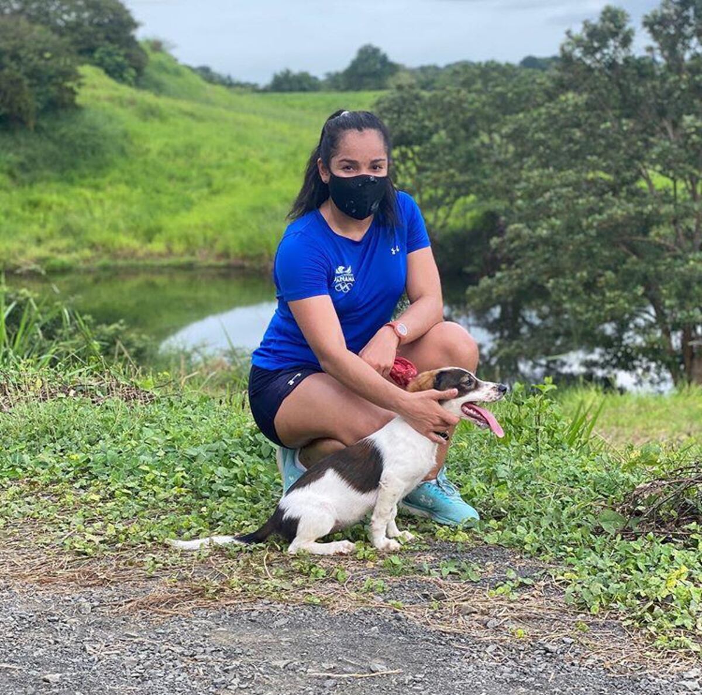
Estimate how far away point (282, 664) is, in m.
2.617
